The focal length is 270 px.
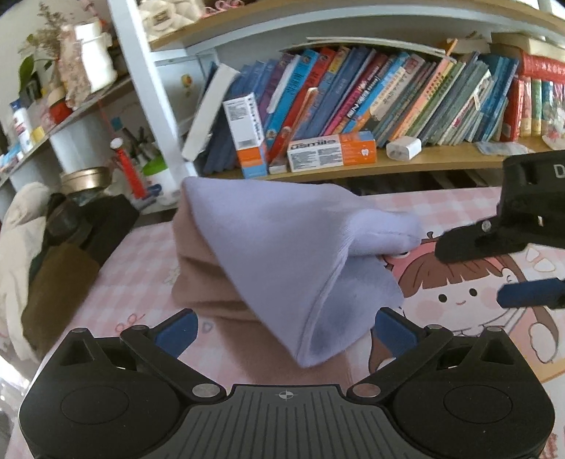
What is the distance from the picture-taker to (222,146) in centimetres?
50.9

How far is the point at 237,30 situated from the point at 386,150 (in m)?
0.351

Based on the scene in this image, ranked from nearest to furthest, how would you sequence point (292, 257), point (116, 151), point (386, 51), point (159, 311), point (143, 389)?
point (143, 389), point (292, 257), point (159, 311), point (386, 51), point (116, 151)

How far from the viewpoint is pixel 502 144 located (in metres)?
0.376

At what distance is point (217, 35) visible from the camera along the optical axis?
0.412m

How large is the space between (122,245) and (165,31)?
420 mm

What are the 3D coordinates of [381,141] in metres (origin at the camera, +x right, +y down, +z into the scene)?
(0.177, -0.159, 0.452)

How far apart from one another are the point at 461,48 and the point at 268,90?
37.8 centimetres

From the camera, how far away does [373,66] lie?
0.377 metres

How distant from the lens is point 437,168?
0.395 m

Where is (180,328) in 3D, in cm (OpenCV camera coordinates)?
(-4.8, 4.5, 11.5)

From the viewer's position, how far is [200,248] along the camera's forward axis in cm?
26.3

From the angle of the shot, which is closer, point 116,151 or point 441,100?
point 441,100

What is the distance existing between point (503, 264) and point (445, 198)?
0.507 feet

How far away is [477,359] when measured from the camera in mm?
59

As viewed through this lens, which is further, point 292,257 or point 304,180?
point 304,180

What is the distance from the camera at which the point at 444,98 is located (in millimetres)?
383

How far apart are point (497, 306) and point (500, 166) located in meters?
0.296

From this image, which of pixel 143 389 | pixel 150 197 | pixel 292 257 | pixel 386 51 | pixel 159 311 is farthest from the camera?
pixel 150 197

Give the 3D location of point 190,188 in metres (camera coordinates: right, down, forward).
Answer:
(-0.091, -0.041, 0.259)

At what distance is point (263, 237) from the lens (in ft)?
0.686

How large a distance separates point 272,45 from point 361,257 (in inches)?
21.61

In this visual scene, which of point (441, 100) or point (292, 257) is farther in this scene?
point (441, 100)
